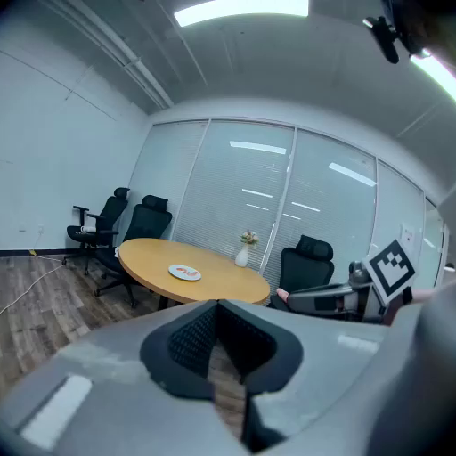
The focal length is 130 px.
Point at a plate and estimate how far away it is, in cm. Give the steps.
Location: (184, 272)
Edges: (168, 269), (201, 276)
Apparent size = sqrt((201 - 168)^2 + (276 - 269)^2) = 34 px
Actual size: about 15.4 cm
Distance from the camera = focal length * actual size / apparent size = 130 * 15.4 / 34 = 58.9 cm
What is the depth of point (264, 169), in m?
1.24
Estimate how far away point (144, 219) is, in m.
1.48
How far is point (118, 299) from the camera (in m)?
1.09
